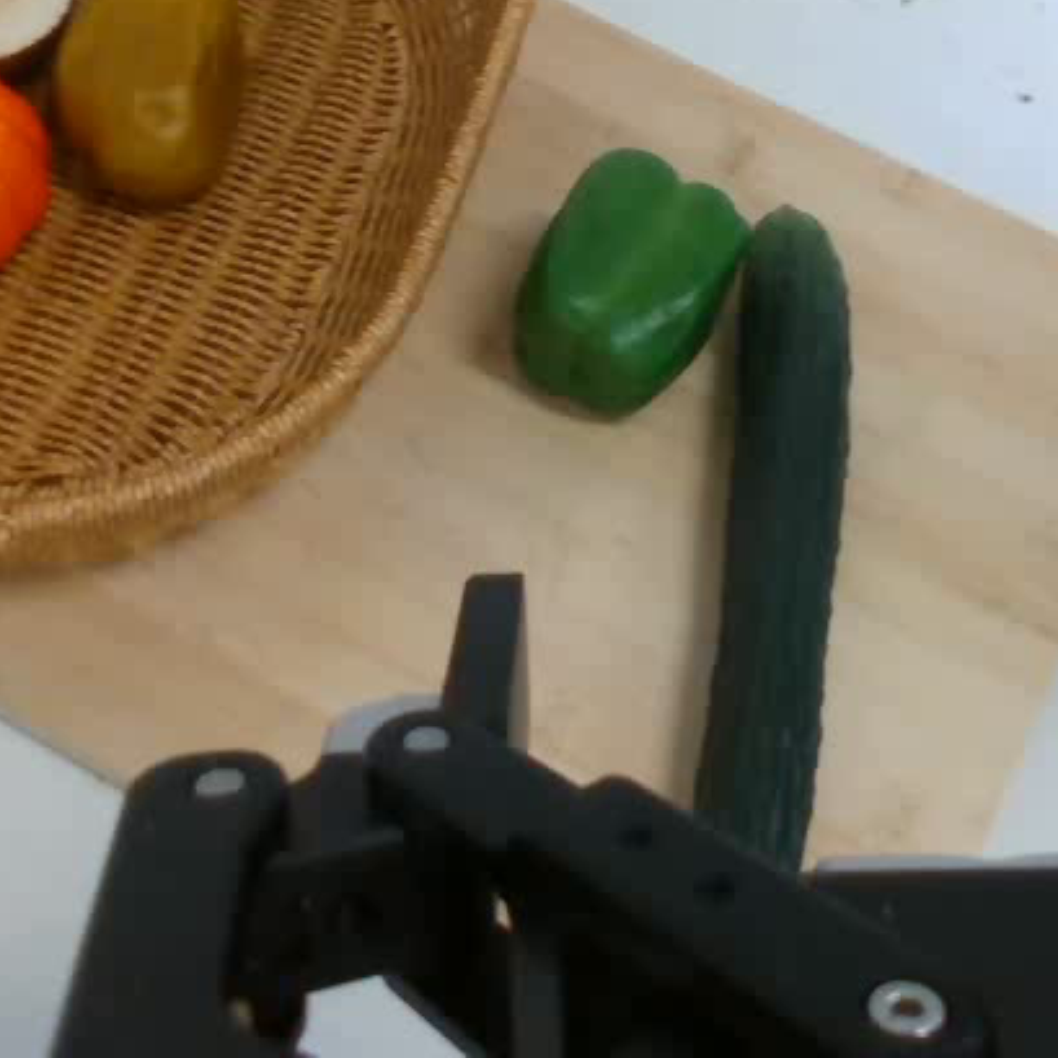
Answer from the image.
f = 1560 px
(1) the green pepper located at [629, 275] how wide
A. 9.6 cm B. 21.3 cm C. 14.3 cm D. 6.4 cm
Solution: D. 6.4 cm
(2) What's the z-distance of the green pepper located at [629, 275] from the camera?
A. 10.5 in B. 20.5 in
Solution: B. 20.5 in
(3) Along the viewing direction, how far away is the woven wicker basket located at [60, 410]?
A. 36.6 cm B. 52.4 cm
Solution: B. 52.4 cm
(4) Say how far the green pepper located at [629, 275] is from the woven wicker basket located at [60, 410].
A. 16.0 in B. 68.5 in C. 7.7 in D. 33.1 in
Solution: C. 7.7 in
